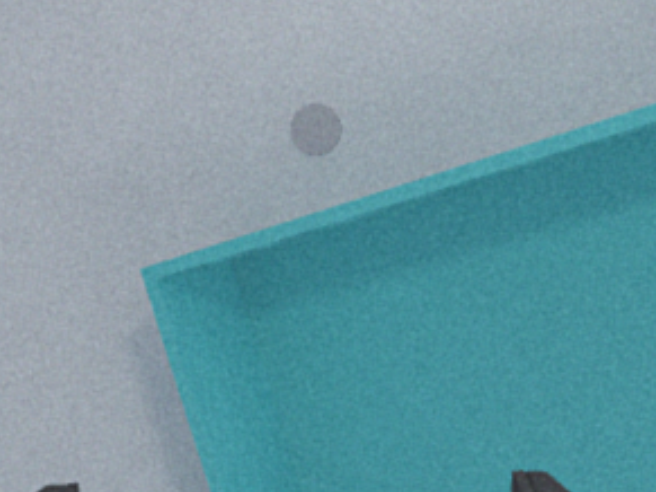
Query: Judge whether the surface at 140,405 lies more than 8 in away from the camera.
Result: Yes
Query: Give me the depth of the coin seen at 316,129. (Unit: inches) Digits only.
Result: 16.3
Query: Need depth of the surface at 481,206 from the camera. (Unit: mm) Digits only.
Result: 399
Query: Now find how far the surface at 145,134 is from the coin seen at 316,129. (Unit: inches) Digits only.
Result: 3.2
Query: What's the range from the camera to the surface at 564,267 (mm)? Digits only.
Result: 392
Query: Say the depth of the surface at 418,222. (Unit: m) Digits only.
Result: 0.406
